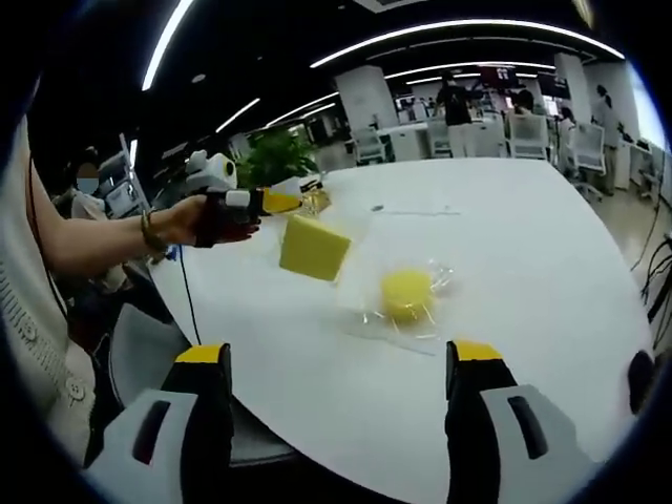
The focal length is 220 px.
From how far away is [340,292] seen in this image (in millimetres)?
403

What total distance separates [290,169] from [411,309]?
28.81 inches

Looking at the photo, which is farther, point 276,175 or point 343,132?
point 343,132

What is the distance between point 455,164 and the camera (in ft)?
2.774

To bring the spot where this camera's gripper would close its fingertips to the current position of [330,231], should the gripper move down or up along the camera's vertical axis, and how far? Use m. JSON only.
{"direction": "up", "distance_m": 0.078}

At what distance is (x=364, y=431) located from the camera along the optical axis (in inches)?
7.23

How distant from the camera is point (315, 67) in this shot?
11.421 feet

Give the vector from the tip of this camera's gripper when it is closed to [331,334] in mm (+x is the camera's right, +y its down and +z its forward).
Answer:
(-22, 77, 198)

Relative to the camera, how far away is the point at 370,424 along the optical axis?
0.620 feet

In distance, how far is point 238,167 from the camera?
853mm

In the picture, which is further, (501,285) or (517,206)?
(517,206)

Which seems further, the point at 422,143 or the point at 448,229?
the point at 422,143

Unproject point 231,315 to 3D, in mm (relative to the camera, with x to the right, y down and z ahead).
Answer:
(-236, 148, 436)

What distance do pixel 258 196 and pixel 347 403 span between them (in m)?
0.284

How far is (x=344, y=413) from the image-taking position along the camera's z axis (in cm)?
21.0

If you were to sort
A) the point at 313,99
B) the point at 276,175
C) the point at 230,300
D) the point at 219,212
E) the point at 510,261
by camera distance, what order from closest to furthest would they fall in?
the point at 219,212
the point at 510,261
the point at 230,300
the point at 276,175
the point at 313,99

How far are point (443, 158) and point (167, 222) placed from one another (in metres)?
3.262

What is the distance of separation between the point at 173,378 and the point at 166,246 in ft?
0.880

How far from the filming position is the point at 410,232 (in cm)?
49.6

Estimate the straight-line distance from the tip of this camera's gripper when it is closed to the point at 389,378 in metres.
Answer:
0.159

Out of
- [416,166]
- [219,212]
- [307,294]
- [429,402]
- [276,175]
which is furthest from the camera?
[416,166]

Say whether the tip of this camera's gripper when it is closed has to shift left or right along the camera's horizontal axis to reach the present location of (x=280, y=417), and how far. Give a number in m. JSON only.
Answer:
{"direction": "left", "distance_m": 0.085}

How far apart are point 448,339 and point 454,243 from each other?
0.229 m

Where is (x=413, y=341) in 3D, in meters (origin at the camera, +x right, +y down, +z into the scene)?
(0.101, 0.125, 0.269)

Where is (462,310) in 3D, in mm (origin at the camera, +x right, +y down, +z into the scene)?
(182, 90, 279)

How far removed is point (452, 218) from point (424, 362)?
0.375m

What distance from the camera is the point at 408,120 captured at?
482.6 cm
